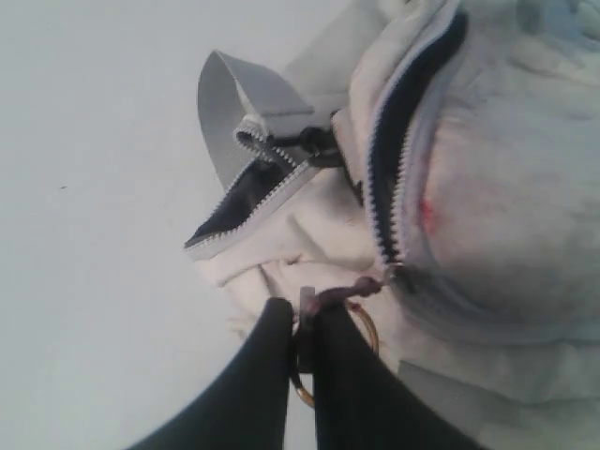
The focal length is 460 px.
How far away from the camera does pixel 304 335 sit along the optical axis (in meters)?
0.098

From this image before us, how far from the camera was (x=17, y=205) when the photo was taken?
0.336 m

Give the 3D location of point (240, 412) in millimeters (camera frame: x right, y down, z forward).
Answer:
(-8, 31, 68)

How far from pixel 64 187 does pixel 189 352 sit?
15.4 centimetres

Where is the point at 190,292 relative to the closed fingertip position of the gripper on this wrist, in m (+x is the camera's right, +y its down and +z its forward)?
(-0.076, 0.029, 0.201)

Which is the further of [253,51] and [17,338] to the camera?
[253,51]

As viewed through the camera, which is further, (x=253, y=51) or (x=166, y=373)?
(x=253, y=51)

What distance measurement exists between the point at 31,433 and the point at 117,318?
3.22 inches

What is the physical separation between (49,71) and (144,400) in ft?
0.873

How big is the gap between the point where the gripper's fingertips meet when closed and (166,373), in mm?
217

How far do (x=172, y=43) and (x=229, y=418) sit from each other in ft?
1.242

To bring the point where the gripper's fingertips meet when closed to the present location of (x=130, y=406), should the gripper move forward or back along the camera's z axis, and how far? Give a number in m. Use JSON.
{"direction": "forward", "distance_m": 0.175}

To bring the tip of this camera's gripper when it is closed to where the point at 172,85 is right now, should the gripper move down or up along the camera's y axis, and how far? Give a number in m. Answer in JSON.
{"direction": "up", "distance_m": 0.129}

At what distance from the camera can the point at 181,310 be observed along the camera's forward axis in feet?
1.036

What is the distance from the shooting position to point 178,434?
0.201ft

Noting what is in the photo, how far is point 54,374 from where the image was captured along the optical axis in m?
0.298

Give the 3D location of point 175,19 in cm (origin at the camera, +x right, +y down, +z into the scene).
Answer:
(-10.6, -16.0, 40.1)

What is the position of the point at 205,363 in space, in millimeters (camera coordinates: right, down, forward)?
(-61, 104, 305)

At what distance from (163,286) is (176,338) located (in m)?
0.037

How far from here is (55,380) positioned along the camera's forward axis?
0.297 meters

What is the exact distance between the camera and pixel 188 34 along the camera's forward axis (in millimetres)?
396

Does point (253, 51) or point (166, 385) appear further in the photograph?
point (253, 51)

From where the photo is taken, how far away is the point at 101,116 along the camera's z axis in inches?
14.36

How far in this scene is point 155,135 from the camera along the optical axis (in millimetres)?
362
